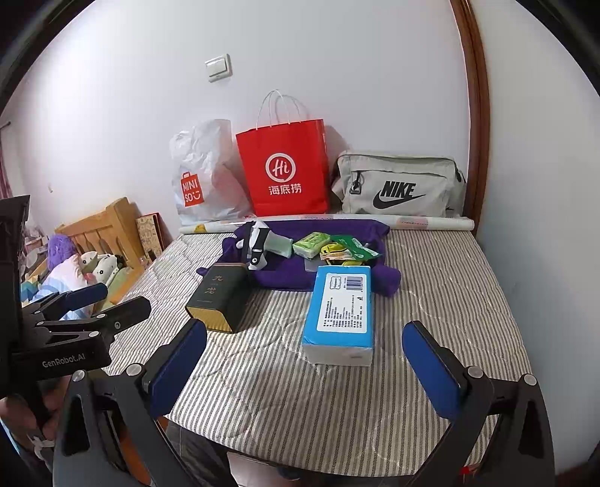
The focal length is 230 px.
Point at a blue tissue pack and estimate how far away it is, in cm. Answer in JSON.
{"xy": [342, 311], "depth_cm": 30.4}
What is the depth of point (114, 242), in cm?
97.2
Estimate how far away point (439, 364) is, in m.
0.07
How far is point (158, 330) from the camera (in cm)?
38.1
